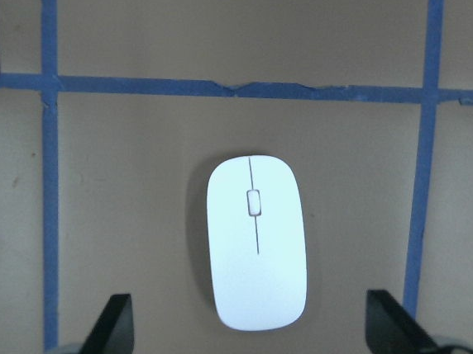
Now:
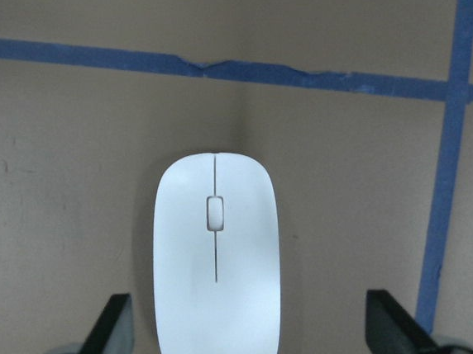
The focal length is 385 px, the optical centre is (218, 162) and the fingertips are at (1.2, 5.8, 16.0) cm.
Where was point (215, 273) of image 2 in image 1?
[257, 247]
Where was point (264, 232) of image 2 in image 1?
[291, 214]
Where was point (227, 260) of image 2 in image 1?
[266, 237]
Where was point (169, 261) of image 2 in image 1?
[221, 241]
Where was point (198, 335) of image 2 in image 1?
[246, 296]
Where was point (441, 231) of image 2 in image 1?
[422, 203]
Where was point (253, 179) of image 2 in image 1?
[280, 174]
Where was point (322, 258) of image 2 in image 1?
[334, 231]
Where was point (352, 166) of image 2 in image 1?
[353, 158]
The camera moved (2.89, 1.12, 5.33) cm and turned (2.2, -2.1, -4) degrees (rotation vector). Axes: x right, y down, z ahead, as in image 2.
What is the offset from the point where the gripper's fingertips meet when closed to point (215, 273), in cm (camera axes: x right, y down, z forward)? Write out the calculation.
Same point in image 1: (257, 247)
Lens distortion: small
Without the rotation = (257, 247) rotated by (-2.2, 2.1, 4) degrees = (265, 266)
Disparity in x = 265 − 215 = 50 px
Pixels from centre = 265 − 218 = 47 px
Depth = (focal length × move right − pixels from centre × move ahead) ÷ disparity = (385 × 2.89 − 47 × 5.33) ÷ 50 = (1112.65 − 250.51) ÷ 50 = 862.14 ÷ 50 = 17.2 cm
Right of the camera = (x − centre x) × depth ÷ focal length = (215 − 218) × 17.2 ÷ 385 = -0.1 cm
Down from the camera = (y − centre y) × depth ÷ focal length = (273 − 162) × 17.2 ÷ 385 = 5.0 cm
Offset = (right, down, depth) − fingertips = (-0.1, 5.0, 17.2) − (1.2, 5.8, 16.0) = (-1.3, -0.8, 1.2) cm
Between the fingers? maybe
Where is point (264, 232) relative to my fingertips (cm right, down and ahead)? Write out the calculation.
Same point in image 1: (291, 214)
Lens distortion: small
Without the rotation = (291, 214) rotated by (-2.2, 2.1, 4) degrees = (302, 235)
Disparity in x = 302 − 264 = 38 px
Pixels from centre = 302 − 218 = 84 px
Depth = (focal length × move right − pixels from centre × move ahead) ÷ disparity = (385 × 2.89 − 84 × 5.33) ÷ 38 = (1112.65 − 447.72) ÷ 38 = 664.93 ÷ 38 = 17.5 cm
Right of the camera = (x − centre x) × depth ÷ focal length = (264 − 218) × 17.5 ÷ 385 = 2.1 cm
Down from the camera = (y − centre y) × depth ÷ focal length = (232 − 162) × 17.5 ÷ 385 = 3.2 cm
Offset = (right, down, depth) − fingertips = (2.1, 3.2, 17.5) − (1.2, 5.8, 16.0) = (0.9, -2.6, 1.5) cm
Between the fingers? no
